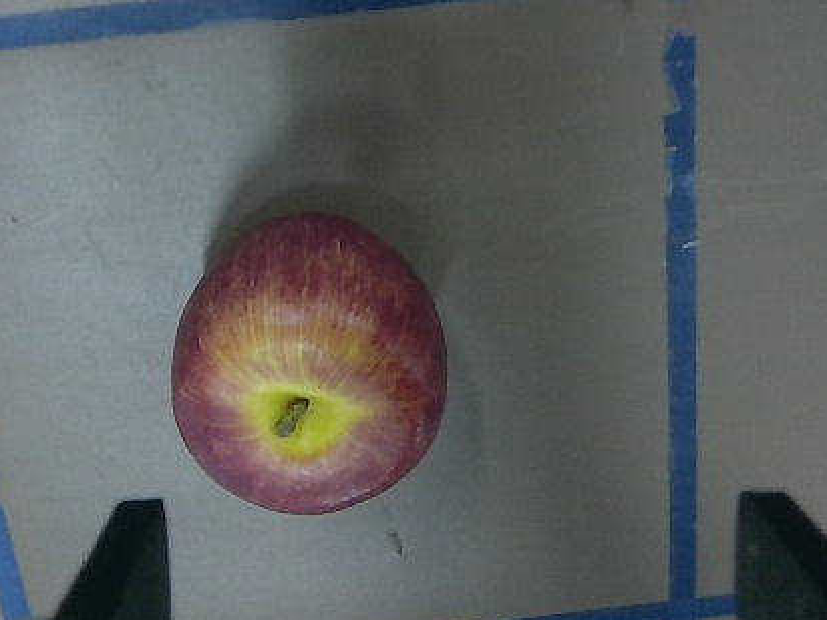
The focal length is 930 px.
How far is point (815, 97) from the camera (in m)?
0.288
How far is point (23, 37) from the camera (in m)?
0.271
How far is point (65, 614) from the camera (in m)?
0.113
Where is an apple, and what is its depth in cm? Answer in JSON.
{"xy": [306, 365], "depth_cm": 24.5}
